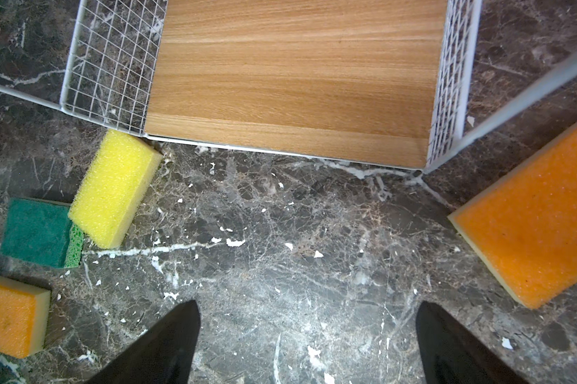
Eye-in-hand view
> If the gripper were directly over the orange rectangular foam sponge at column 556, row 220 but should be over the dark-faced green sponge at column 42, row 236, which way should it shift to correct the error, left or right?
left
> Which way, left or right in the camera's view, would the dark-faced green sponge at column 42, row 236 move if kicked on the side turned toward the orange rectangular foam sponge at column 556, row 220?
left
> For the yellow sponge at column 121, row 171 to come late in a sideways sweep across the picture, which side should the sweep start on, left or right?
right
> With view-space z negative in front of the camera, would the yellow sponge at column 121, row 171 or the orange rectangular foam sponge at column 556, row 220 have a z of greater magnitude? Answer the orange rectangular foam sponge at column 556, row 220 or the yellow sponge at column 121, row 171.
the yellow sponge
